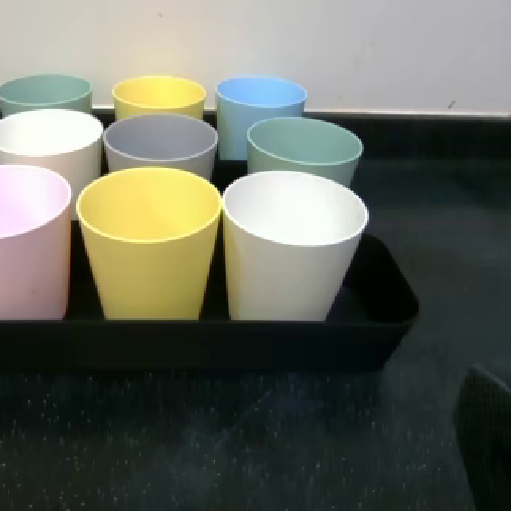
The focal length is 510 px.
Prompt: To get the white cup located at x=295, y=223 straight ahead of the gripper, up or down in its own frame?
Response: For pointing at the white cup located at x=295, y=223, the required vertical shift in the gripper's own frame is down.

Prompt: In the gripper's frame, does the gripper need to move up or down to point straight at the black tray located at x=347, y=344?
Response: In gripper coordinates, the vertical direction toward the black tray located at x=347, y=344 is down.

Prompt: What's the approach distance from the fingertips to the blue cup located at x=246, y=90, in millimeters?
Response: Along the gripper's pointing direction, the blue cup located at x=246, y=90 lies ahead of the fingertips by 374 mm.

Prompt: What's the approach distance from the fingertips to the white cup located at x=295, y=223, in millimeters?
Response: Along the gripper's pointing direction, the white cup located at x=295, y=223 lies ahead of the fingertips by 204 mm.

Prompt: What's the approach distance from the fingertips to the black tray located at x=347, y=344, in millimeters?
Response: Along the gripper's pointing direction, the black tray located at x=347, y=344 lies ahead of the fingertips by 148 mm.

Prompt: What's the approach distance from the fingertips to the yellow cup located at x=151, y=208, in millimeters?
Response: Along the gripper's pointing direction, the yellow cup located at x=151, y=208 lies ahead of the fingertips by 198 mm.

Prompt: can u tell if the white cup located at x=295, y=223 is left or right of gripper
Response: In the photo, the white cup located at x=295, y=223 is found to the right of the gripper.

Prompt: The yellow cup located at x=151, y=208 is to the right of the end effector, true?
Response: no

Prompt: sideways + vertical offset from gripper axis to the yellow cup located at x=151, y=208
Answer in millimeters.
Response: To center the yellow cup located at x=151, y=208 on the tool axis, the gripper moves 34 mm left and 48 mm down.

